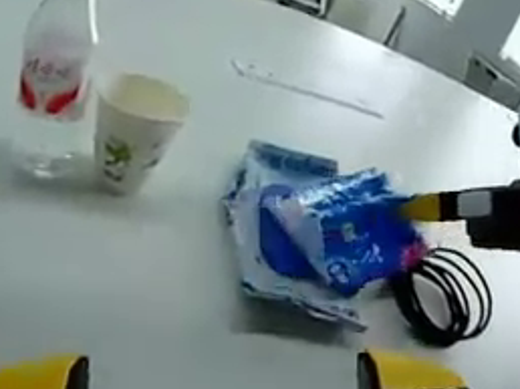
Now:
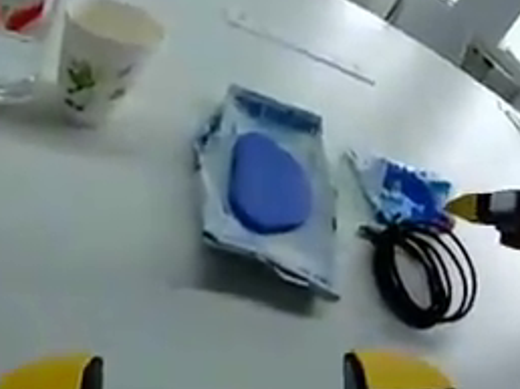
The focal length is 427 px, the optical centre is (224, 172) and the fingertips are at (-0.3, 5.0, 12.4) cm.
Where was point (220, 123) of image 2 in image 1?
[245, 178]
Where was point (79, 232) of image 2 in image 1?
[130, 293]
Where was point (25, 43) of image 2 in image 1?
[62, 123]
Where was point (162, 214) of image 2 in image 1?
[201, 270]
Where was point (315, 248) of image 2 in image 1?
[341, 285]
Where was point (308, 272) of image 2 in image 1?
[336, 308]
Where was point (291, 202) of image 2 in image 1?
[315, 244]
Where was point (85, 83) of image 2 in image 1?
[122, 157]
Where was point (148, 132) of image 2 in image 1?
[181, 193]
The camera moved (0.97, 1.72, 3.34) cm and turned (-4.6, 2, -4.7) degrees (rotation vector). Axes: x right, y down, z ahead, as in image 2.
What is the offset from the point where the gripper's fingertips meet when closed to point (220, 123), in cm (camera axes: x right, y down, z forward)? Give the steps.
In image 1: (245, 178)
Lens distortion: small
Without the rotation = (245, 178) rotated by (4.6, -2, 4.7) degrees = (231, 145)
Parallax in y = 145 - 123 = 22 px
Pixels from centre = 145 - 172 = -27 px
Depth = (focal length * move down - pixels from centre * move ahead) / parallax = (427 * 1.72 - (-27) * 3.34) / 22 = (734.44 - (-90.18)) / 22 = 824.62 / 22 = 37.5 cm
Right of the camera = (x - centre x) * depth / focal length = (220 - 224) * 37.5 / 427 = -0.4 cm
Down from the camera = (y - centre y) * depth / focal length = (123 - 172) * 37.5 / 427 = -4.3 cm
Offset = (right, down, depth) - fingertips = (-0.4, -4.3, 37.5) - (-0.3, 5.0, 12.4) = (-0.1, -9.3, 25.1) cm
Would closing now pinch that exact spot? no
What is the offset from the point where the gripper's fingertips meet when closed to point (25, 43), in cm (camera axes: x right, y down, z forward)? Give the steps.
In image 1: (62, 123)
Lens distortion: too large to triangulate
Depth ~ 25.3 cm
Right of the camera ~ -13.3 cm
Down from the camera ~ -8.6 cm
Offset = (right, down, depth) - fingertips = (-13.3, -8.6, 25.3) - (-0.3, 5.0, 12.4) = (-13.0, -13.6, 12.9) cm
Would closing now pinch that exact spot? no
